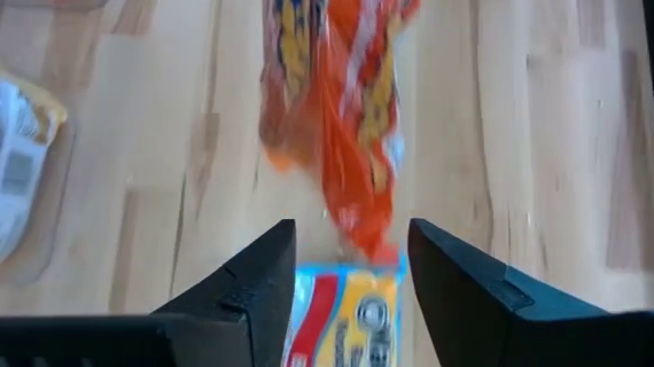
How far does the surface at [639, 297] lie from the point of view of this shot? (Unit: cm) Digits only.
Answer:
26.3
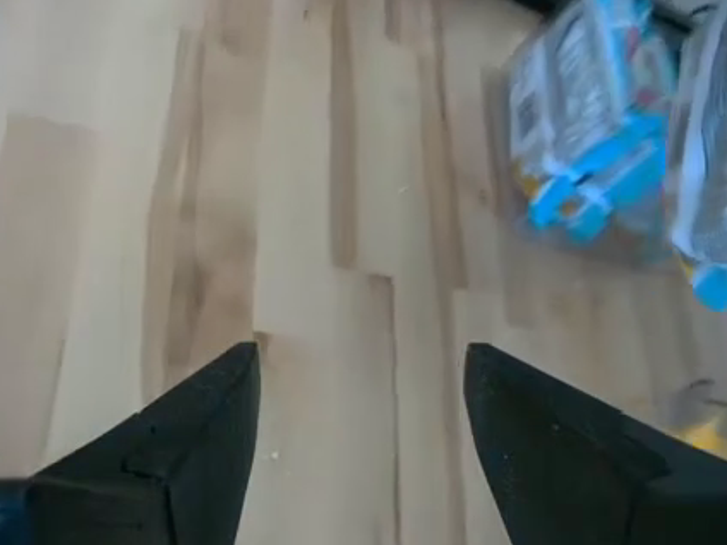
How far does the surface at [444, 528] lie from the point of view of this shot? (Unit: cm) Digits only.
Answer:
30.7
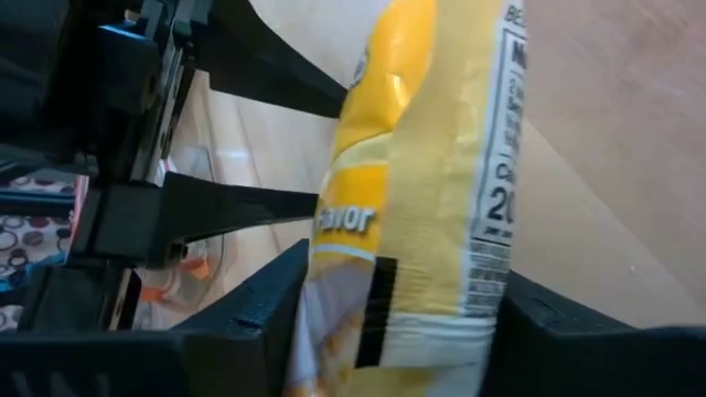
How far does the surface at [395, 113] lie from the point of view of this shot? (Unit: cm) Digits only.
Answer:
6.8
